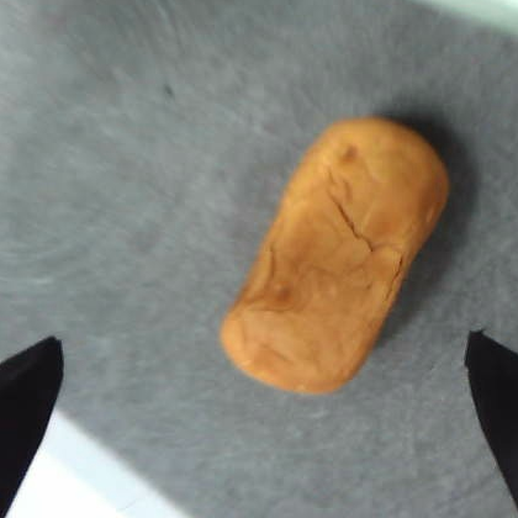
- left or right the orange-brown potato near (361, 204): Right
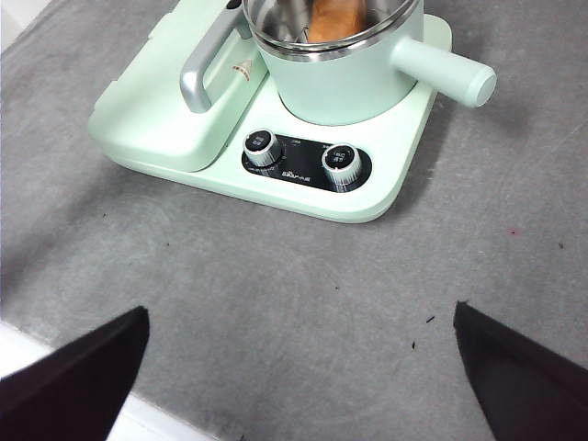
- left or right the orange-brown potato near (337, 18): Right
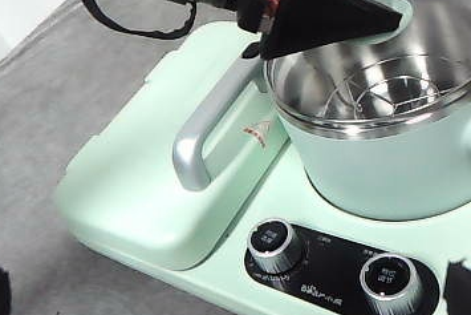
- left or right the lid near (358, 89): Right
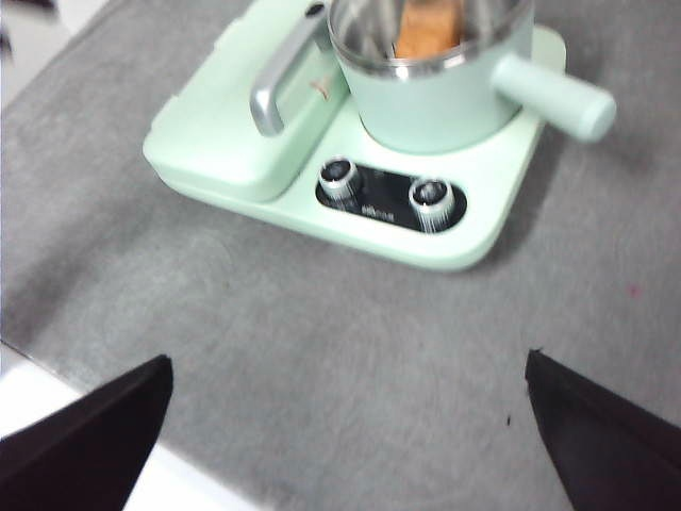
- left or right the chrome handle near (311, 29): Left
